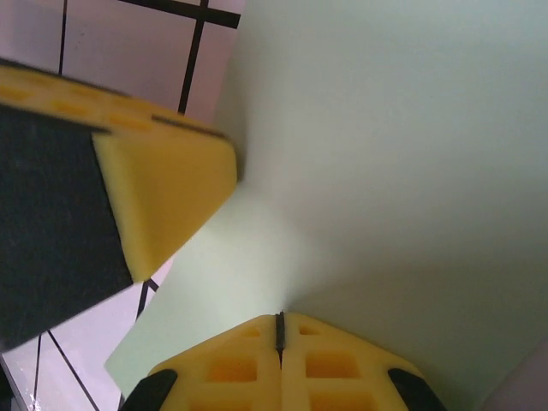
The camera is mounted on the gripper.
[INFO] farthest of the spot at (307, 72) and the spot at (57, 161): The spot at (307, 72)
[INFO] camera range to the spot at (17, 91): 7.2 cm
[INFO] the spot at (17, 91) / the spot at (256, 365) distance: 7.7 cm
